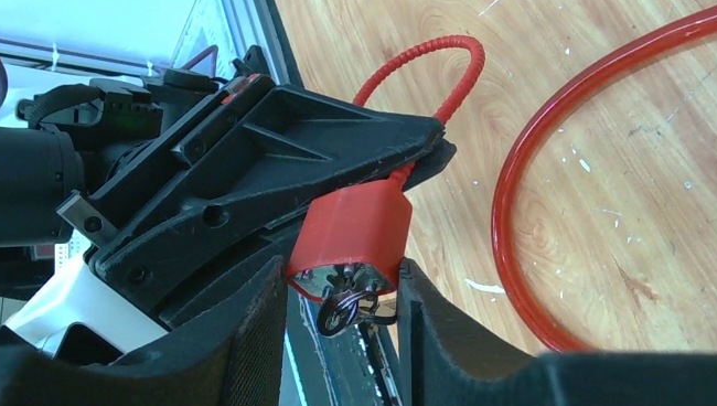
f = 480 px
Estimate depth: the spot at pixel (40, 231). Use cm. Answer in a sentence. The range from the camera to the spot at pixel (40, 231) is 21.2 centimetres.
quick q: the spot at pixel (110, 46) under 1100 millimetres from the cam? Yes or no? yes
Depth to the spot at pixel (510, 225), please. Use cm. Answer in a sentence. Measured from the camera, the spot at pixel (510, 225) is 31.4 centimetres away.
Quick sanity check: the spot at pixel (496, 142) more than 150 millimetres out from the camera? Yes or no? yes
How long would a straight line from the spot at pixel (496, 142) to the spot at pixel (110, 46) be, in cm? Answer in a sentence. The spot at pixel (110, 46) lies at a distance from the spot at pixel (496, 142) of about 70.0 centimetres.
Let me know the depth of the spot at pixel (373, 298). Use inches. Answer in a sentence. From where the picture was taken, the spot at pixel (373, 298) is about 5.5 inches away.
